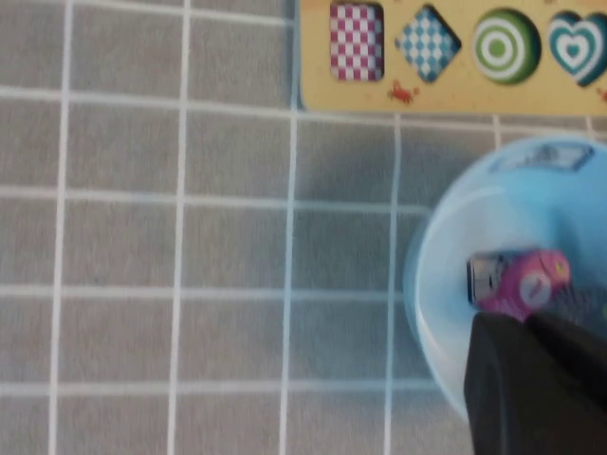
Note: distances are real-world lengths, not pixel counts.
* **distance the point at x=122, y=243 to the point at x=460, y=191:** 14.7 centimetres
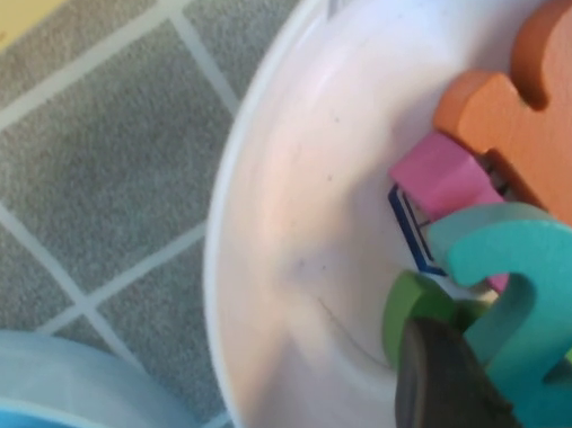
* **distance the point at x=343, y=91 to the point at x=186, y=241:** 4.4 centimetres
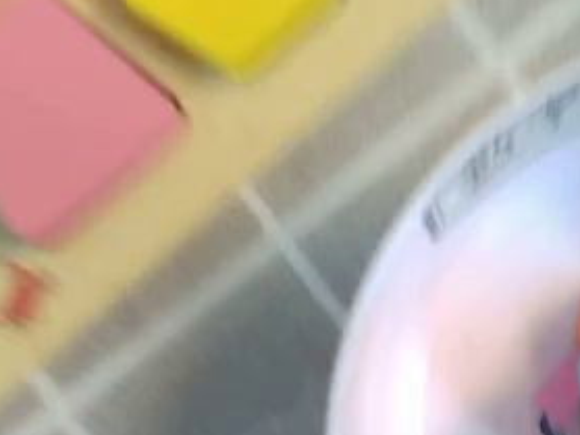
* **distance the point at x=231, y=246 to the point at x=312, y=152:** 2.2 centimetres
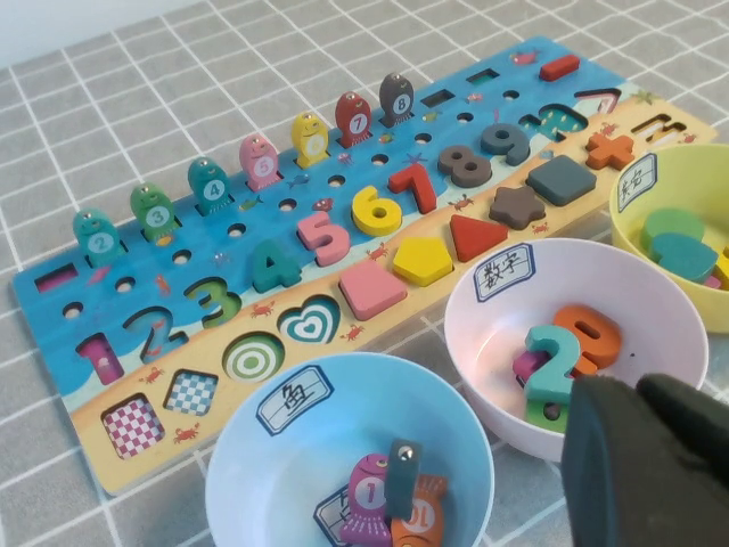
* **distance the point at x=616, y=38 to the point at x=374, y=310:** 36.5 centimetres
